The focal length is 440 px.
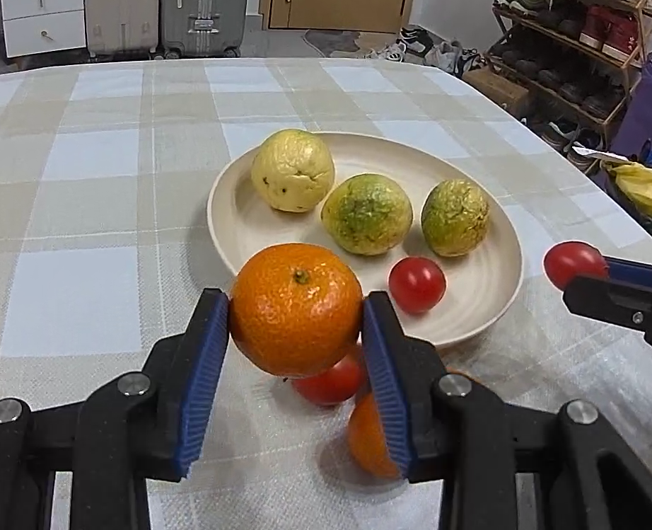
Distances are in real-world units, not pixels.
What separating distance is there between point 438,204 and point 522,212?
0.13 m

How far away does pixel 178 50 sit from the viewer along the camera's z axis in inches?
58.98

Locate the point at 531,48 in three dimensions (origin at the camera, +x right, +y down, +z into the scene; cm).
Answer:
(87.8, -85.3, 150.0)

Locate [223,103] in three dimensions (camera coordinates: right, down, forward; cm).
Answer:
(-9.9, -15.5, 39.3)

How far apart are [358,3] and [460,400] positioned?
2.56 metres

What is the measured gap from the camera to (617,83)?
4.083ft

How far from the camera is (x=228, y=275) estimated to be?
243mm

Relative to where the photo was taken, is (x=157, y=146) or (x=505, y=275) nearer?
(x=505, y=275)

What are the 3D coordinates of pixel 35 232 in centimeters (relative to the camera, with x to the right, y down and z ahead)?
(-18.2, -1.4, 23.1)

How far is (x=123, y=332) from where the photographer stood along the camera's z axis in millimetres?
201

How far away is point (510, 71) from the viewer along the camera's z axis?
1.51 meters

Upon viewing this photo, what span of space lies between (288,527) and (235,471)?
0.107 ft

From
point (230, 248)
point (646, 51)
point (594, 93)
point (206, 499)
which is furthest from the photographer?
point (594, 93)

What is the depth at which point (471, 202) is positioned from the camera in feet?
0.82

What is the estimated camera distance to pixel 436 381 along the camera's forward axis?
0.283 feet

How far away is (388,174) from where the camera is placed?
0.33 metres

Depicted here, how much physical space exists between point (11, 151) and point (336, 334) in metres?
0.33

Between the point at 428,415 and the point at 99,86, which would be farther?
the point at 99,86

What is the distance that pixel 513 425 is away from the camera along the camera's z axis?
7.9 cm

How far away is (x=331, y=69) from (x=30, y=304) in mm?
443

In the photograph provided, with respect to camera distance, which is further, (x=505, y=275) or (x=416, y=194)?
(x=416, y=194)

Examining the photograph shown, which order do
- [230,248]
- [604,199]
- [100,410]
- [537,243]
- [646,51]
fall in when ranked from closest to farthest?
[100,410] < [230,248] < [537,243] < [604,199] < [646,51]

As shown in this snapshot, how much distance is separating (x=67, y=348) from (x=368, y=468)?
14.9 centimetres
